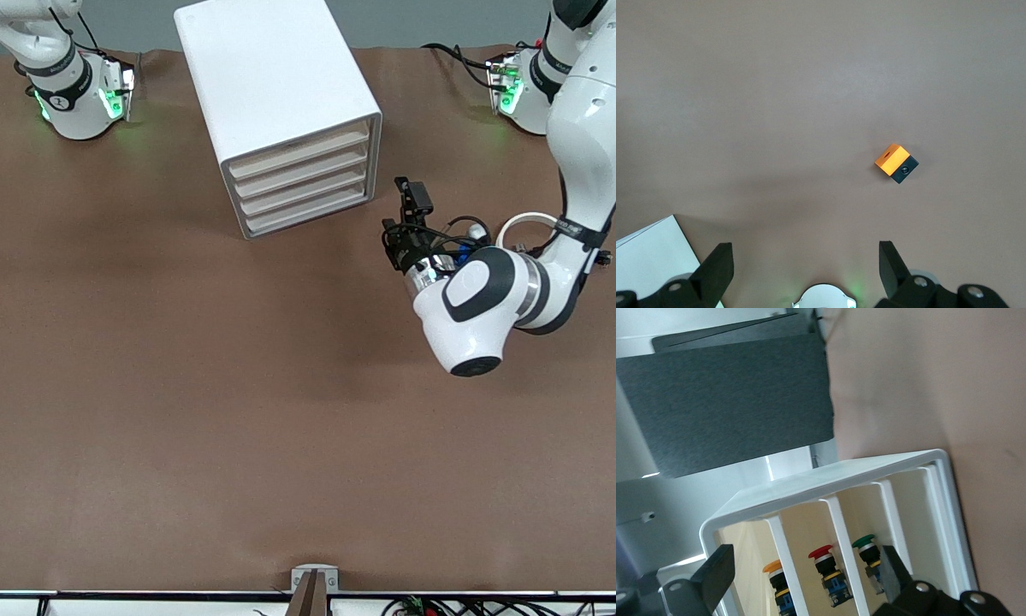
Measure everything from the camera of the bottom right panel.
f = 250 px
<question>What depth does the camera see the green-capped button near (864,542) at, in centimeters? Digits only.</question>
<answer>37.0</answer>
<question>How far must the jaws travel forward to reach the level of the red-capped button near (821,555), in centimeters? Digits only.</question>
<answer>18.4</answer>
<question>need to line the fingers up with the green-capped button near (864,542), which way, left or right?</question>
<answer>right</answer>
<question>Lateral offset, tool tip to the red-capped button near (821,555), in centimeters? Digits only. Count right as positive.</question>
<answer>0.8</answer>
